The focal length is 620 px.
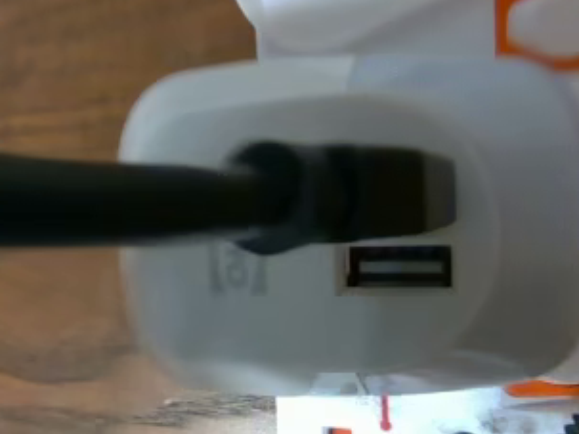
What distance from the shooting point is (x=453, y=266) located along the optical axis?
78 millimetres

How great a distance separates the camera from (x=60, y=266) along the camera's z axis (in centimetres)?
17.4

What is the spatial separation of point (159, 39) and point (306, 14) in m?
0.06

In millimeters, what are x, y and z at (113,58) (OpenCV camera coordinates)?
(-47, -42, 165)

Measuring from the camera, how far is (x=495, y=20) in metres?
0.11

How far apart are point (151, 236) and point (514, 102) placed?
0.06m

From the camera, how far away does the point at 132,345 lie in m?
0.17

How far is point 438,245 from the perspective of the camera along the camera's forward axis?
78mm

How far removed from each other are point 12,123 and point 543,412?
0.15m

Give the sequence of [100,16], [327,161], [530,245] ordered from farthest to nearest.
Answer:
1. [100,16]
2. [530,245]
3. [327,161]

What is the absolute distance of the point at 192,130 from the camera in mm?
91

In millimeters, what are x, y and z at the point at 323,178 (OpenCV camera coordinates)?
(2, -3, 47)

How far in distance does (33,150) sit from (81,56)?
0.100ft

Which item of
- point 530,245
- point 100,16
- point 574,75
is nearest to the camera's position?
point 530,245

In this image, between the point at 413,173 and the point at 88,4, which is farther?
the point at 88,4

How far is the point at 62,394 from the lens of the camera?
0.578 feet

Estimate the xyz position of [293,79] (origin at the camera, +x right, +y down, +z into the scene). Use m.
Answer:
(0.000, -0.019, 0.088)

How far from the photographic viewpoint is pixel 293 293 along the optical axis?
0.08 m

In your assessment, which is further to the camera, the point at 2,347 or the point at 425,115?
the point at 2,347

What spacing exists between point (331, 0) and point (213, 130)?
0.04 meters

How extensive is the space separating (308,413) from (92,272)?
8.0 cm

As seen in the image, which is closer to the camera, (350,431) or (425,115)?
(425,115)

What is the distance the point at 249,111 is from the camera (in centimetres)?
8.8
